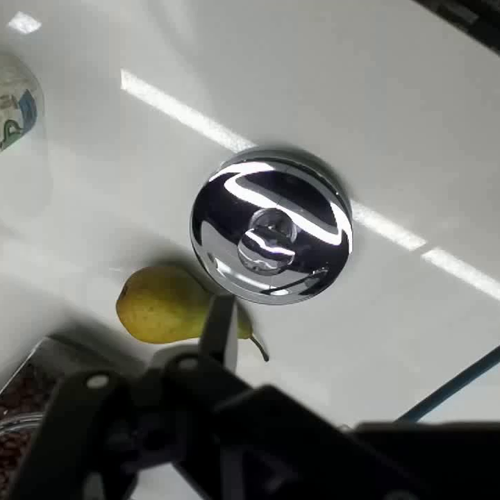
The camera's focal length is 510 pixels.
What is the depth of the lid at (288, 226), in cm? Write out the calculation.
True span ≈ 12.4 cm
Opposite edges: (192, 226), (351, 226)
Span in pixels = 351 - 192 = 159 px
Depth = focal length × true span / span in pixels = 510 × 12.4 / 159 = 39.8 cm
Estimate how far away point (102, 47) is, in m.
0.359
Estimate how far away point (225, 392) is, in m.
0.105
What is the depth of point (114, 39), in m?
0.355
